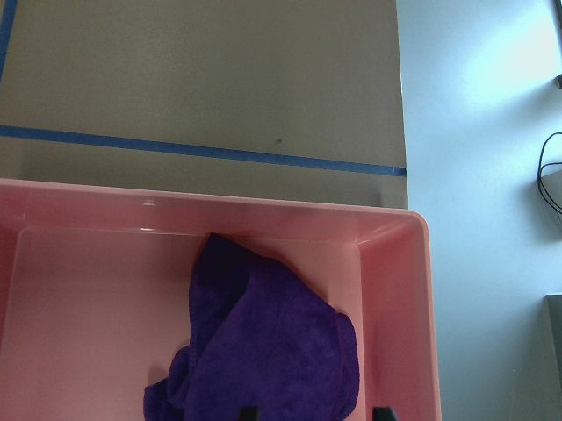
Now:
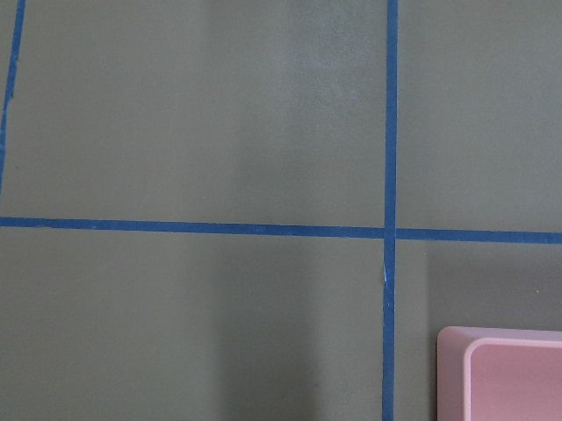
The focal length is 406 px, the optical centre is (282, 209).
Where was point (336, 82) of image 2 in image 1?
out of view
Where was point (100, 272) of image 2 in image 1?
out of view
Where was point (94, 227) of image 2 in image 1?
out of view
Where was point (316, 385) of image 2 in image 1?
out of view
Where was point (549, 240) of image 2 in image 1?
[151, 148]
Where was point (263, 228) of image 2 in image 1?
out of view
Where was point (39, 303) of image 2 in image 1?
out of view
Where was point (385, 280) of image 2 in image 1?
out of view
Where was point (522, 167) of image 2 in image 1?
[135, 81]
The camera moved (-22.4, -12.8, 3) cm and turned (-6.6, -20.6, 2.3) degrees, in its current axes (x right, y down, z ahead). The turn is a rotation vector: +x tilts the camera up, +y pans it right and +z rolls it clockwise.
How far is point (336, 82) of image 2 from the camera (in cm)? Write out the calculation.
Same point in image 1: out of view, so can't triangulate
Depth ~ 39.9 cm
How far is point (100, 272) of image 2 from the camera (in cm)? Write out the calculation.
Same point in image 1: out of view, so can't triangulate
Depth ~ 40.3 cm
